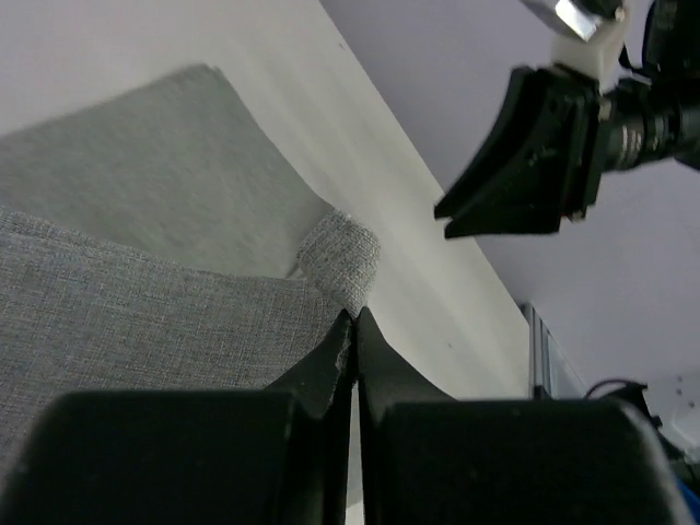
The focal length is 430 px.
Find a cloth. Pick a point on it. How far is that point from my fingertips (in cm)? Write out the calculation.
Where the fingertips would meet: pixel (351, 318), depth ≈ 14.9 cm
Cloth: pixel (166, 170), depth ≈ 27.8 cm
Ahead = object depth - fingertip depth = 27.8 - 14.9 = 12.9 cm
Right of the fingertips ≈ -12.2 cm
Down from the fingertips ≈ -8.0 cm
Straight-line distance = √(ahead² + right² + down²) = √(12.9² + (-12.2)² + (-8.0)²) = 19.5 cm
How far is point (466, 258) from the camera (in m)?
0.651
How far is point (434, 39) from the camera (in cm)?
65.5
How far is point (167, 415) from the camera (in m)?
0.034
